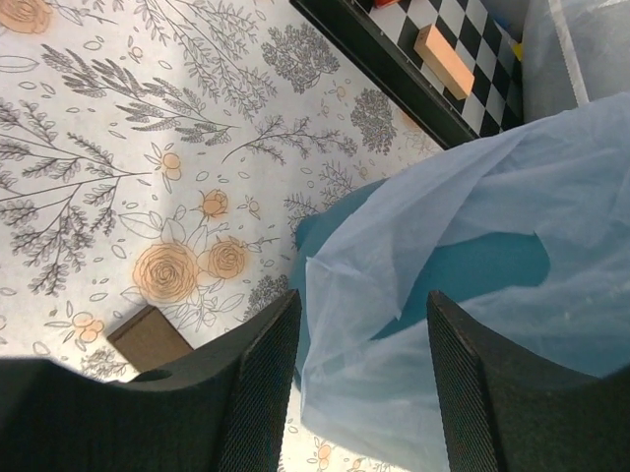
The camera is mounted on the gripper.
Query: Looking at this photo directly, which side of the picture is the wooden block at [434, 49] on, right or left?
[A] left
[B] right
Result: B
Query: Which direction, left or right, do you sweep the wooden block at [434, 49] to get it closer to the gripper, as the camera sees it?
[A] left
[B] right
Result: A
